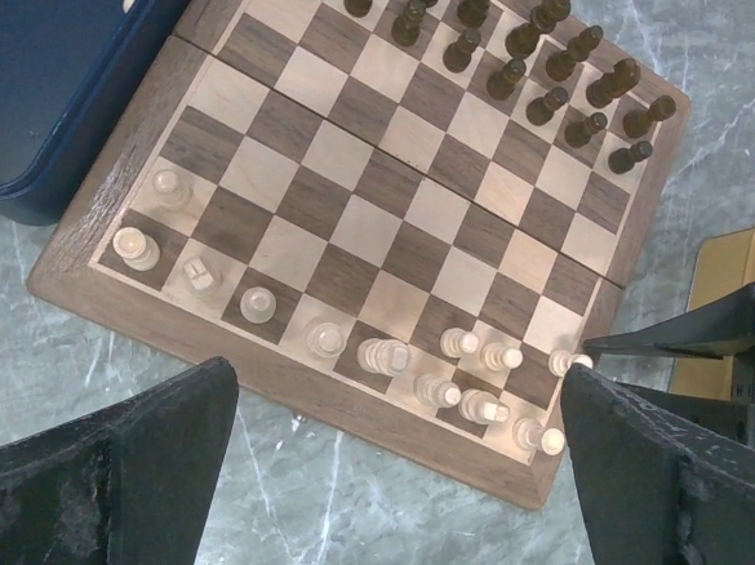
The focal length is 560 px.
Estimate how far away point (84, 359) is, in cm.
27.7
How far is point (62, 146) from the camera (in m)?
0.233
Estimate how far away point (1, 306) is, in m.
0.268
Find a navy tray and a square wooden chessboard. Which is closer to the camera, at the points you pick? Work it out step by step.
Navy tray: pixel (12, 69), depth ≈ 27.4 cm
Square wooden chessboard: pixel (414, 212), depth ≈ 30.6 cm
Comparison: 27.4 < 30.6
Closer to the camera: navy tray
